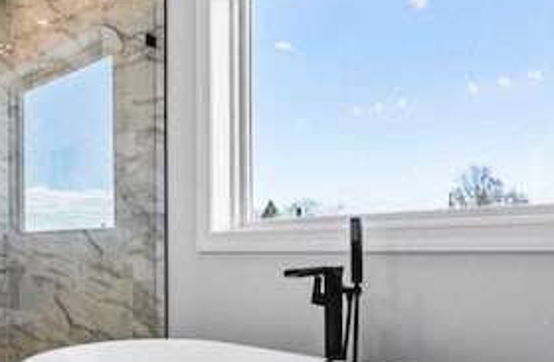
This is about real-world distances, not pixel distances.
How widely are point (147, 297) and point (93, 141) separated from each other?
0.91 meters

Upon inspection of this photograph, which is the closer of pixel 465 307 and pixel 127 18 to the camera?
pixel 465 307

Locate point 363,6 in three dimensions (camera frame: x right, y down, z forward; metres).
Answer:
(0.32, -0.65, 2.28)

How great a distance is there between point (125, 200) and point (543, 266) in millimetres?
1895

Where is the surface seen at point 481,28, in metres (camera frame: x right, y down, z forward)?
(0.67, -0.49, 1.97)

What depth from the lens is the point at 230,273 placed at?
2.25m

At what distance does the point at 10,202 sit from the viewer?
3055 mm

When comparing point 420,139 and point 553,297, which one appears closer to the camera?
point 553,297

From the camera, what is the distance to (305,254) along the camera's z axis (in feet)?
6.64

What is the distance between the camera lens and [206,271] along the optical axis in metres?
2.34

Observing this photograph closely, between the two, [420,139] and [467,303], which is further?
[420,139]

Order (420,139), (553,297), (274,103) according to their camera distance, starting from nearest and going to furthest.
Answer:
(553,297)
(420,139)
(274,103)

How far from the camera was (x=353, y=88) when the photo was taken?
2256mm

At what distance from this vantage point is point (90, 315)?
2718 millimetres

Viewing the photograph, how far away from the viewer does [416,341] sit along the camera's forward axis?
1.73m

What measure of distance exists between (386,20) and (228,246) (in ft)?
3.44

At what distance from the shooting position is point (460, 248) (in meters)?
1.67

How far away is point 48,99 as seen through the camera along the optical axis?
10.1ft

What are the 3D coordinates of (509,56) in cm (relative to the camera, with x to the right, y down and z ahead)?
(73, -38, 189)

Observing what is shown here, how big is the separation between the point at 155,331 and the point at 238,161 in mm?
880

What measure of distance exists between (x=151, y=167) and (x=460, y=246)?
1.52 metres

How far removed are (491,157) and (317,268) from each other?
2.19 ft

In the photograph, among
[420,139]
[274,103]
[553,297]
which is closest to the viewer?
[553,297]
